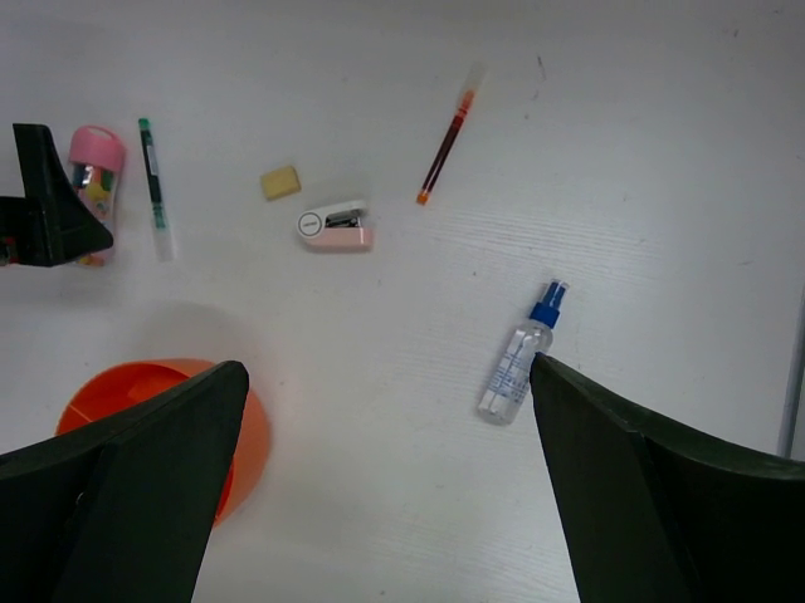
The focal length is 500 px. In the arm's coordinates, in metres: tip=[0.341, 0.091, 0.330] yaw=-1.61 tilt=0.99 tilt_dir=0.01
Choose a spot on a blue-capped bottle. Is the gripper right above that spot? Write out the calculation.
Blue-capped bottle: at (532, 338)
Where the gripper would land: (427, 364)
Error right in the picture ~ 0.095 m
Error up in the picture ~ 0.022 m
Picture right, in the arm's axes = (cos(yaw), sin(yaw)) = (cos(-1.61), sin(-1.61)) = (-0.039, -0.999)
Picture up, in the arm's axes = (-sin(yaw), cos(yaw)) = (0.999, -0.039)
Move = error right * picture right + error up * picture up = 0.095 * (-0.039, -0.999) + 0.022 * (0.999, -0.039) = (0.018, -0.096) m
New position = tip + move = (0.341, 0.091) + (0.018, -0.096) = (0.359, -0.005) m
Distance to move = sqrt(0.018**2 + (-0.096)**2) = 0.098 m
Lined up (within 0.02 m)? 0.098 >= 0.02, so no
